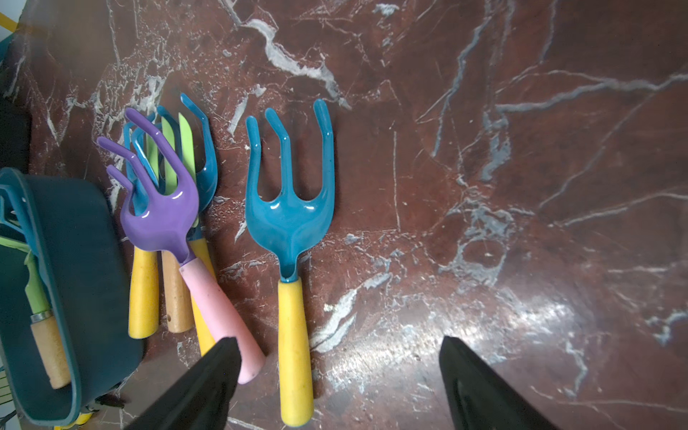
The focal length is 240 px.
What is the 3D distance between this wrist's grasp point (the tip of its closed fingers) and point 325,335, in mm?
103

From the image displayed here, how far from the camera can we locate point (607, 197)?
12.0 cm

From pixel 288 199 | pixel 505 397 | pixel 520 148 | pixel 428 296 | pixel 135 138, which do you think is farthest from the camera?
pixel 135 138

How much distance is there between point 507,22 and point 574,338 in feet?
0.534

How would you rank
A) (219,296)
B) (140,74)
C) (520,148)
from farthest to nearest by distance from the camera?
(140,74), (219,296), (520,148)

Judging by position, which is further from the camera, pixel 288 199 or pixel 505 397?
pixel 288 199

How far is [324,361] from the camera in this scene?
7.56 inches

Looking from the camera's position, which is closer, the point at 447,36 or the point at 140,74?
the point at 447,36

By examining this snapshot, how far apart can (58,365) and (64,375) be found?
0.045 ft

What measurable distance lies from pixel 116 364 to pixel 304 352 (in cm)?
22.6

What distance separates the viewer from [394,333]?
0.168 m

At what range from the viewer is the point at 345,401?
0.187m

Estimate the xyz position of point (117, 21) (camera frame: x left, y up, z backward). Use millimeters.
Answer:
(237, 190, -260)

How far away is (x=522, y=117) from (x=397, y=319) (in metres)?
0.135

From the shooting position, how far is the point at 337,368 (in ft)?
0.617

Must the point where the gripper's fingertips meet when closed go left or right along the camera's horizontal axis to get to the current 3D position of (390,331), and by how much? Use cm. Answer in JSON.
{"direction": "right", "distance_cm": 3.6}

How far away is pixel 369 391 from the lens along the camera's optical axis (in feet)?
0.587

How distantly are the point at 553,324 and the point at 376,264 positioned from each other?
101 millimetres

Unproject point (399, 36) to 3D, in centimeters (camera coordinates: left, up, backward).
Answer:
(-3.9, 10.3, -15.2)

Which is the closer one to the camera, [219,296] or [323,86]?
[323,86]

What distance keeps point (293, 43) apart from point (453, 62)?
0.114 meters

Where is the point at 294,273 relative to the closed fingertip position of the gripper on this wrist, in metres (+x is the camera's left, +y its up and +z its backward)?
(0.032, 0.008, -0.081)

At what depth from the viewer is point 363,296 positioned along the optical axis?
0.175 m

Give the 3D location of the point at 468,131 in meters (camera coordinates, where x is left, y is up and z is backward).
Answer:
(-0.076, 0.044, -0.141)

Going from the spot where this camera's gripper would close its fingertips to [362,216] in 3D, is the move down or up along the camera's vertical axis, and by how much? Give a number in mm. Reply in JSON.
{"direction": "up", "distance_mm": 47}

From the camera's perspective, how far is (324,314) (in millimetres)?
189

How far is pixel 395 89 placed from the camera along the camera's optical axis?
0.155 m
